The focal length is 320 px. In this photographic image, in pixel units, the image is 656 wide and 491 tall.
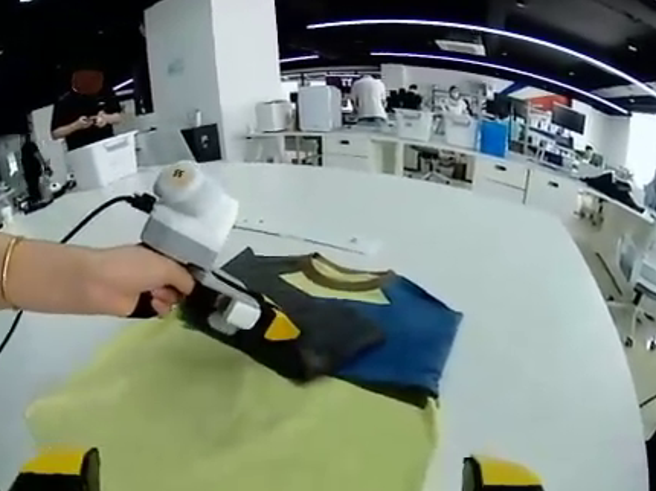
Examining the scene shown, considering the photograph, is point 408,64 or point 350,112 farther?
point 408,64

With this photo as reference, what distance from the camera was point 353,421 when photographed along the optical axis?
9.29 inches

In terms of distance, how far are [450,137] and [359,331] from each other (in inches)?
87.45

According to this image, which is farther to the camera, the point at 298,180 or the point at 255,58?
the point at 255,58

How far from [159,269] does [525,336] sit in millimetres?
409

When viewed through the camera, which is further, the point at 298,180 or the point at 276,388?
the point at 298,180

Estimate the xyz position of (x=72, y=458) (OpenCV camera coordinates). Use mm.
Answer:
(-84, 68, 63)

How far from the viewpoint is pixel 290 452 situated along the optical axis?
0.207m

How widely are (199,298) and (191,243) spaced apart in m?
0.053

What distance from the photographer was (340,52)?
611.3 centimetres

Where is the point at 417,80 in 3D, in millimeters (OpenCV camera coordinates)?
(2005, -3615, 6109)

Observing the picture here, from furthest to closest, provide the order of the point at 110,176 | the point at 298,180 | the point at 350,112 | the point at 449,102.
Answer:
the point at 449,102 → the point at 350,112 → the point at 110,176 → the point at 298,180

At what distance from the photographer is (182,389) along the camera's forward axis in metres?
0.254

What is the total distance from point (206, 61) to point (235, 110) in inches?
22.23

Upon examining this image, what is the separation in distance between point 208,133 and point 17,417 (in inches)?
108.85

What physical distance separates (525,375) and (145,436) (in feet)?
1.251

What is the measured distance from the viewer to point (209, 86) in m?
2.520

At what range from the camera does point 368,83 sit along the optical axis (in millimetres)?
4064

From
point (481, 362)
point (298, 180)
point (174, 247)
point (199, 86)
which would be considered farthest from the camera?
point (199, 86)

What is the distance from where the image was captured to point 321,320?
35.0 cm

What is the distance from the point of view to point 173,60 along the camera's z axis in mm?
2509

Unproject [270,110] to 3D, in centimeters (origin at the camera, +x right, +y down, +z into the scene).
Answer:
(-43.6, -116.0, 252.3)

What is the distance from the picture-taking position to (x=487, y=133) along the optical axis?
6.670 ft
